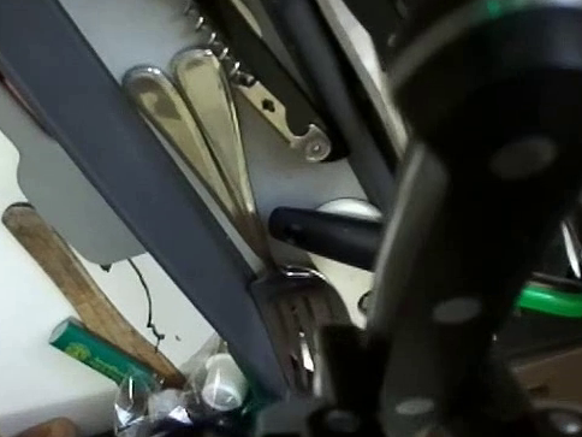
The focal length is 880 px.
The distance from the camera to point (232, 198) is 47cm.
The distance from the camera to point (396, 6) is 39cm.
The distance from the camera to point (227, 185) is 47cm.
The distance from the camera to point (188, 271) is 48cm.
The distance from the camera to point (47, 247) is 52cm.
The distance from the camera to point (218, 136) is 45cm.
